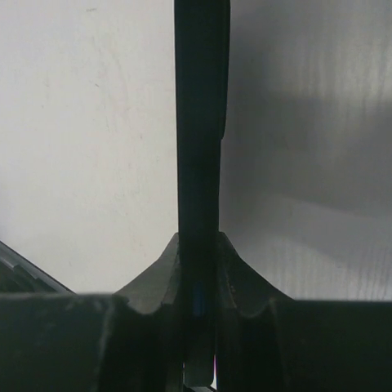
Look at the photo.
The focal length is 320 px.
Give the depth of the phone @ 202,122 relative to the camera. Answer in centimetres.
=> 8.1 cm
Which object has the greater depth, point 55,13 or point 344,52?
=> Point 55,13
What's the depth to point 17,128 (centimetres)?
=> 32.2 cm
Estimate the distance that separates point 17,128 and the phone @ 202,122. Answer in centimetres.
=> 30.5 cm
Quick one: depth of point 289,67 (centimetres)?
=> 12.7 cm
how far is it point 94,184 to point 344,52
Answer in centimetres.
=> 20.4 cm
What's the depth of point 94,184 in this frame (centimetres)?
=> 25.9 cm
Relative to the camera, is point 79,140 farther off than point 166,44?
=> Yes
